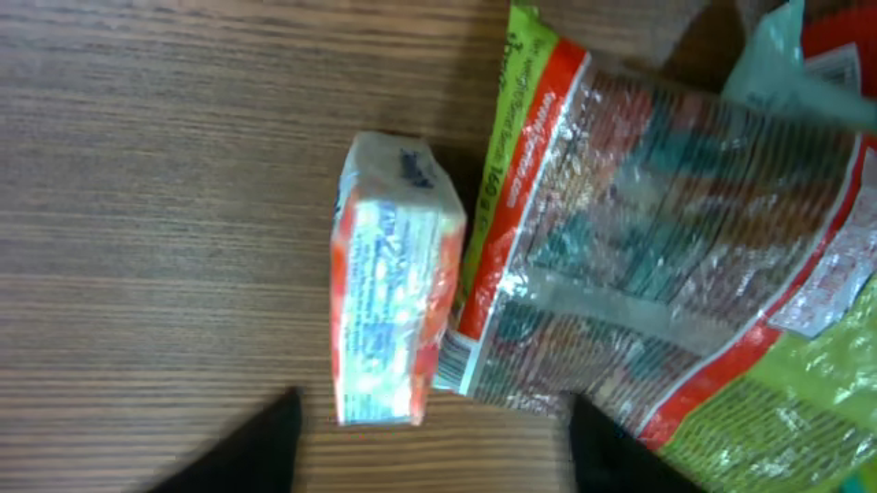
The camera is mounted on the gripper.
The sideways correction needed to align the end effector with the small orange-and-white box at pixel [395, 314] is 0.010 meters left.
The photo places the small orange-and-white box at pixel [395, 314] at a depth of 0.109 meters.
